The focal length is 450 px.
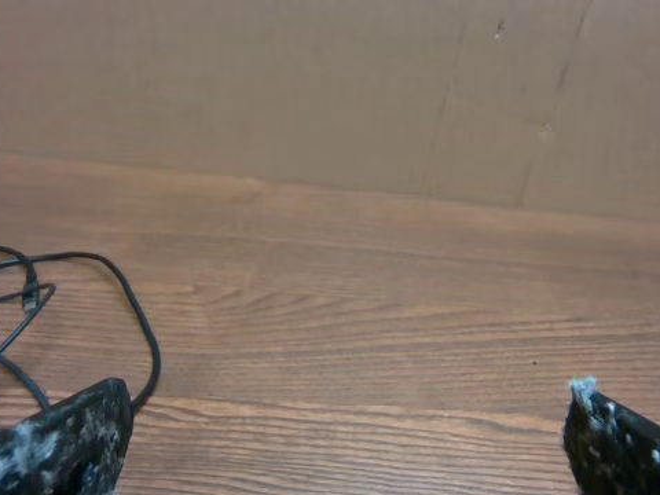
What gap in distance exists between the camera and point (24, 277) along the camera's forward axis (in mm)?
385

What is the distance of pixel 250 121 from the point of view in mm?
573

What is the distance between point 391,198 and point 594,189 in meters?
0.296

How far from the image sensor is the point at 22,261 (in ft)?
1.316

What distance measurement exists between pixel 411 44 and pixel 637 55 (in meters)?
0.287

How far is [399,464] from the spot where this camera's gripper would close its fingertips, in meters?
0.203

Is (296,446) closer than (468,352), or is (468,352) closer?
(296,446)

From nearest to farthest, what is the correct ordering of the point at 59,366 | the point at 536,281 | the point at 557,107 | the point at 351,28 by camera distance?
1. the point at 59,366
2. the point at 536,281
3. the point at 351,28
4. the point at 557,107

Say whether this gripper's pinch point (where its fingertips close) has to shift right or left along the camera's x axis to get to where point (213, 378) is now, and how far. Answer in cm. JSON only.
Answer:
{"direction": "left", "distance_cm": 8.4}

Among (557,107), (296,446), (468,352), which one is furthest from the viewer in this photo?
(557,107)

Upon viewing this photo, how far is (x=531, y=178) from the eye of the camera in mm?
610

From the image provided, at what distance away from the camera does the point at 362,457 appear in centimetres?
27.0

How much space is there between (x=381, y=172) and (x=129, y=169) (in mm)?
331

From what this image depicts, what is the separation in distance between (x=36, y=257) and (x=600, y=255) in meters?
0.609

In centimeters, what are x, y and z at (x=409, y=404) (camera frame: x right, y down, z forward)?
(5.5, 11.0, 30.8)

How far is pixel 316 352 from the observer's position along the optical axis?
342 mm

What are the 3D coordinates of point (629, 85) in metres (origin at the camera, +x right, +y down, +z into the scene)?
(0.387, -0.209, 0.552)

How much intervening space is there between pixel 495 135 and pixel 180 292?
0.440 m

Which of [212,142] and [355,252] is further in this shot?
[212,142]

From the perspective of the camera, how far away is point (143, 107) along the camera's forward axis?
22.18 inches

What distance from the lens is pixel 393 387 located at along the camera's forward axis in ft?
1.054

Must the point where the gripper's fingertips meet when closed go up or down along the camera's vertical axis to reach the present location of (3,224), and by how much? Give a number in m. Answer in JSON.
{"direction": "up", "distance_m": 0.056}

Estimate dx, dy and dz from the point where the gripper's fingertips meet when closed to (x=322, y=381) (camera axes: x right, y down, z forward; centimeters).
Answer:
(-0.9, 6.1, 22.3)

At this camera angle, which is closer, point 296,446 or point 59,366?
point 296,446

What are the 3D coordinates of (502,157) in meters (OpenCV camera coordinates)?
(0.236, -0.123, 0.596)

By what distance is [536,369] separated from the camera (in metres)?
0.350

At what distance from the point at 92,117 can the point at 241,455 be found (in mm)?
482
